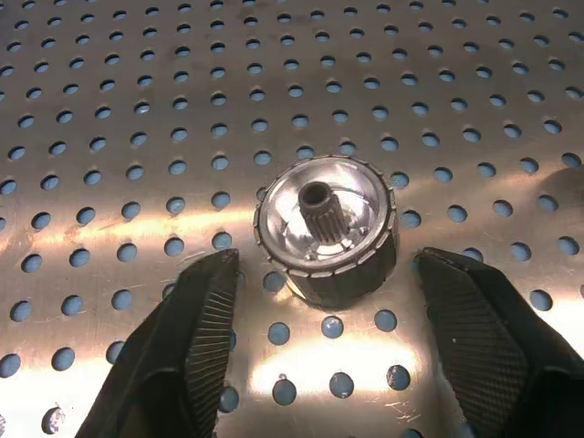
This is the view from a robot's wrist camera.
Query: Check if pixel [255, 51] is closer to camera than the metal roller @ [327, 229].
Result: No.
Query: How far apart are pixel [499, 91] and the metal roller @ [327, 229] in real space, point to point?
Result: 10.8 cm or so.
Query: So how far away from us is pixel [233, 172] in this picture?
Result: Roughly 13.4 cm.
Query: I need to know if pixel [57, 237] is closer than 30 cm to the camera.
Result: Yes.
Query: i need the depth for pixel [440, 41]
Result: 15.9 cm, roughly.
